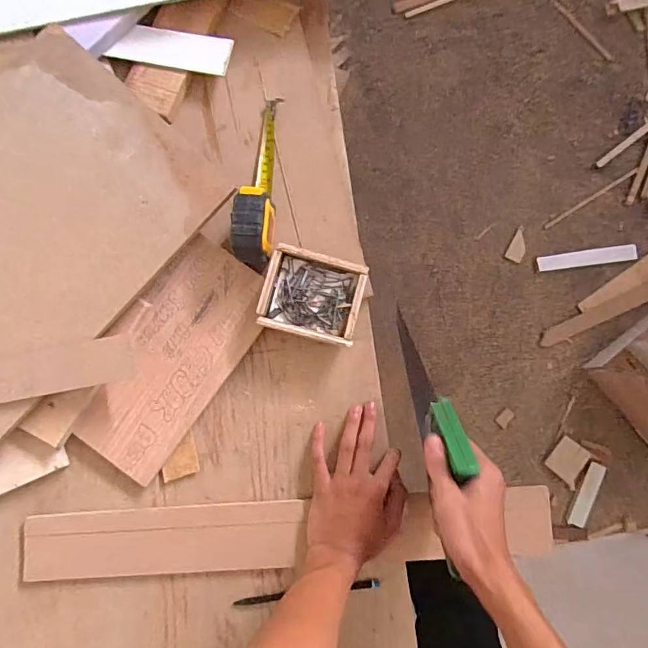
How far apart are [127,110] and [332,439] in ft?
1.473

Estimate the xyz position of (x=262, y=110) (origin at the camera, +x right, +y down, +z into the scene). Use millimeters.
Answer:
(-79, -272, 583)

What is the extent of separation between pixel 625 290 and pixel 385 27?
1.023m

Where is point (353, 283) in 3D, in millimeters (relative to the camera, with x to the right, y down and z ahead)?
(34, -47, 531)

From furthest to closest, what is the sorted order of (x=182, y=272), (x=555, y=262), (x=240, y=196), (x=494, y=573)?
(x=555, y=262)
(x=182, y=272)
(x=240, y=196)
(x=494, y=573)

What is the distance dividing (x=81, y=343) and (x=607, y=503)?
1326 millimetres

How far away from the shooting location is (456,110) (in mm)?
1351

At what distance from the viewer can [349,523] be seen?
489mm

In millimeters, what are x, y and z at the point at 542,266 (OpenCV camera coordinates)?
(608, -159, 1274)

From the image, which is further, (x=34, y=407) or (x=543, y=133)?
(x=543, y=133)

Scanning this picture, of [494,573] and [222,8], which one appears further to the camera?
[222,8]

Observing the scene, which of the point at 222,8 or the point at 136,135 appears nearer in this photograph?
the point at 136,135

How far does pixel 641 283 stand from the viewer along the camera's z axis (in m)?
1.253

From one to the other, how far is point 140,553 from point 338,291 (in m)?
0.387

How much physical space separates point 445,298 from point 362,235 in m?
0.300

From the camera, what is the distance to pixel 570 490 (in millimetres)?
1215

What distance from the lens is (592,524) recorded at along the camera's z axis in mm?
1215

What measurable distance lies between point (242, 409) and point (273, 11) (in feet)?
1.653

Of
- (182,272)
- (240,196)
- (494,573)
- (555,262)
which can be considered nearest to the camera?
(494,573)

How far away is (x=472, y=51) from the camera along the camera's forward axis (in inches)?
53.46

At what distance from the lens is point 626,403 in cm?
117.6

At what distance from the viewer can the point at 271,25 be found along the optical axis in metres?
0.584

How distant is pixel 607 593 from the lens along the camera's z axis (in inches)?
47.26
